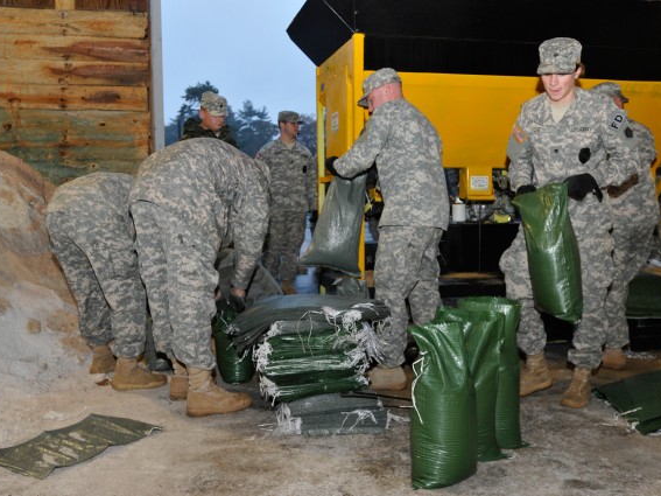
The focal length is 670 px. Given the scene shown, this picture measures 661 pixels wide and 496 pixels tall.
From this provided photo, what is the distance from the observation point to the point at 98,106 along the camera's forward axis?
5889 mm

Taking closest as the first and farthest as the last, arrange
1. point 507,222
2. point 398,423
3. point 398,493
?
point 398,493 → point 398,423 → point 507,222

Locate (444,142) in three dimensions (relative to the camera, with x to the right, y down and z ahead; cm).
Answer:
(81, -75, 481)

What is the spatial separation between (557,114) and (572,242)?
70 cm

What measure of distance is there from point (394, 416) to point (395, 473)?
617mm

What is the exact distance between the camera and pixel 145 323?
3967mm

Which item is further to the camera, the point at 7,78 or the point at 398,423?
the point at 7,78

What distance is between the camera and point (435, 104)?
461 cm

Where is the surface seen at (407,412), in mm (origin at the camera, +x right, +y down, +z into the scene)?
(387, 828, 3405)

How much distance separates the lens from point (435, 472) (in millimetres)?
2489

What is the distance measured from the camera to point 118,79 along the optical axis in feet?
19.4

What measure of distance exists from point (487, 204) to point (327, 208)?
1.58 metres

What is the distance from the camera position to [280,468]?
2726 millimetres

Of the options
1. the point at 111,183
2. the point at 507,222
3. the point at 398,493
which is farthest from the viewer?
the point at 507,222

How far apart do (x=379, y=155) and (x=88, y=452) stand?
217cm

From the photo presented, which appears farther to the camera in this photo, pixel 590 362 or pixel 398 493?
pixel 590 362

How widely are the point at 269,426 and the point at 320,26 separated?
2765 millimetres

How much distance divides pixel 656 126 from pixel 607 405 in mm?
2557

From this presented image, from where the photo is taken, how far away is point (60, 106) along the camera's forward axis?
5.81m

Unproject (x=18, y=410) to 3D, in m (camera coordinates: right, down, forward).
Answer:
(-1.57, 0.82, 3.37)

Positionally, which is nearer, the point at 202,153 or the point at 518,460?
the point at 518,460

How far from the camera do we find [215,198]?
3.45 m

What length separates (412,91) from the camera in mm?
4517
